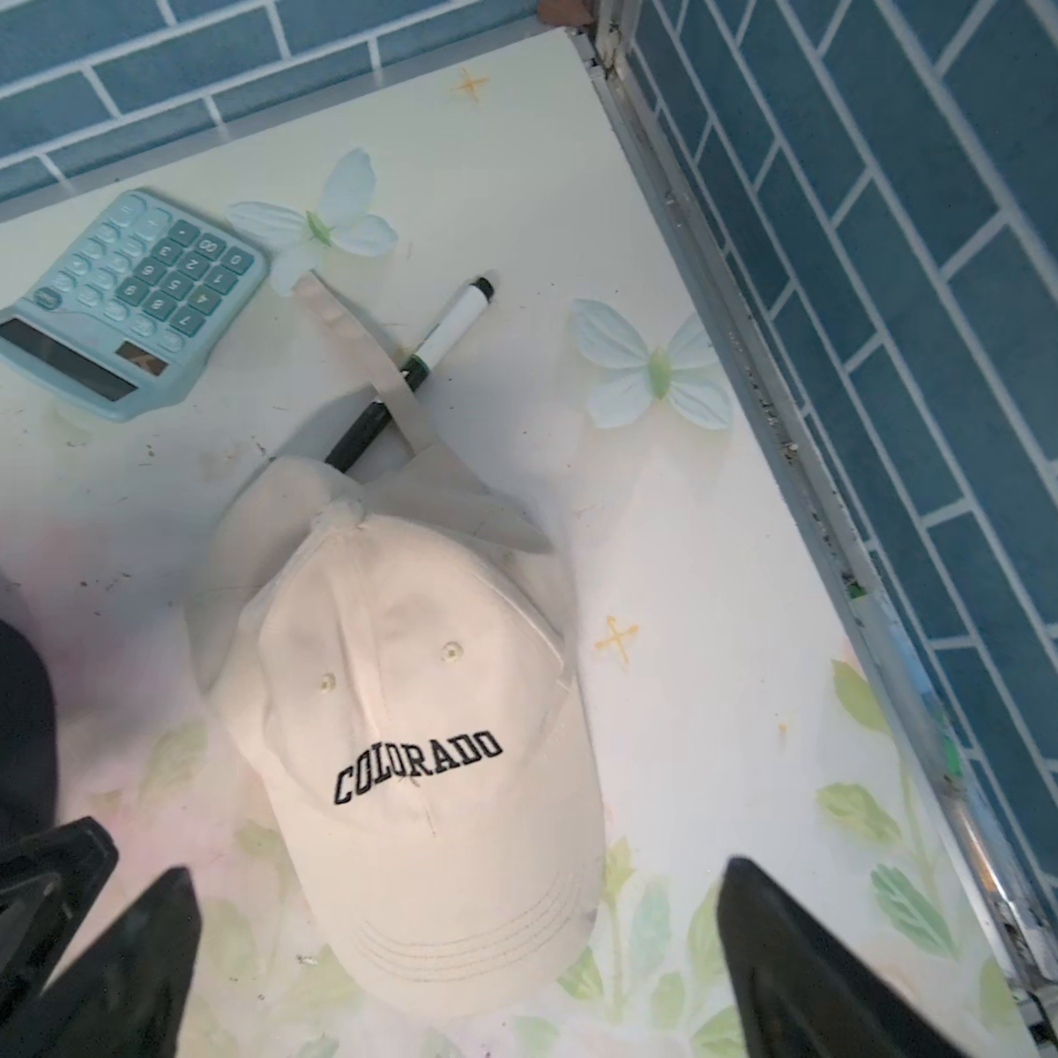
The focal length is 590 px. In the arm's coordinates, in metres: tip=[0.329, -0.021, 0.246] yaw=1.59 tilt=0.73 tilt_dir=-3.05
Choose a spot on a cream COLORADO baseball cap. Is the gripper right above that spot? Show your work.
Cream COLORADO baseball cap: pixel (414, 733)
Where the gripper would land: (472, 777)
Offset right in the picture: about -0.026 m
Offset up in the picture: about 0.017 m
Picture right, in the arm's axes = (cos(yaw), sin(yaw)) = (cos(1.59), sin(1.59)) = (-0.019, 1.000)
Picture up, in the arm's axes = (-sin(yaw), cos(yaw)) = (-1.000, -0.019)
Move = offset right * picture right + offset up * picture up = -0.026 * (-0.019, 1.000) + 0.017 * (-1.000, -0.019) = (-0.017, -0.026) m
Target = tip + move = (0.329, -0.021) + (-0.017, -0.026) = (0.312, -0.047) m
Length of the move = sqrt((-0.017)^2 + (-0.026)^2) = 0.031 m
Lined up (within 0.02 m)? 0.031 >= 0.02, so no
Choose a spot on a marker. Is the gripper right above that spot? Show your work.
Marker: pixel (450, 319)
Where the gripper would land: (472, 777)
Offset right in the picture: about -0.014 m
Offset up in the picture: about 0.255 m
Picture right, in the arm's axes = (cos(yaw), sin(yaw)) = (cos(1.59), sin(1.59)) = (-0.019, 1.000)
Picture up, in the arm's axes = (-sin(yaw), cos(yaw)) = (-1.000, -0.019)
Move = offset right * picture right + offset up * picture up = -0.014 * (-0.019, 1.000) + 0.255 * (-1.000, -0.019) = (-0.255, -0.019) m
Target = tip + move = (0.329, -0.021) + (-0.255, -0.019) = (0.074, -0.040) m
Length of the move = sqrt((-0.255)^2 + (-0.019)^2) = 0.256 m
Lined up (within 0.02 m)? 0.256 >= 0.02, so no
